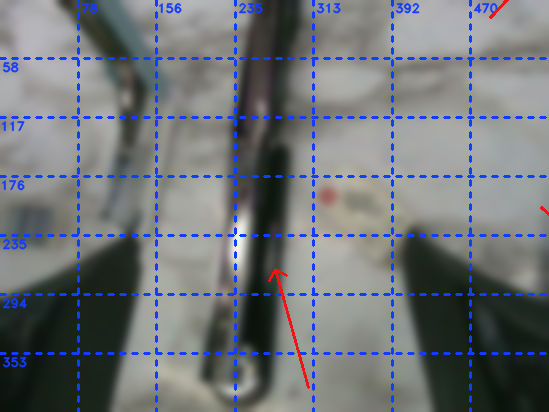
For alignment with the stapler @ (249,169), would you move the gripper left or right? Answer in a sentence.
To grasp the stapler @ (249,169), the jaws have to slide left.
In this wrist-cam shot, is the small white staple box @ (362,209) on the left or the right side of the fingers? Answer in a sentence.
In this image, the small white staple box @ (362,209) sits on the gripper's right.
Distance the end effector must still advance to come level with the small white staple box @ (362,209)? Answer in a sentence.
Ignoring sideways offset, the small white staple box @ (362,209) is ahead of the fingertips along the tool axis by 78 millimetres.
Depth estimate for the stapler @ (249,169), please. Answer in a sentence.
Looking through the camera, the stapler @ (249,169) is about 282 millimetres away.
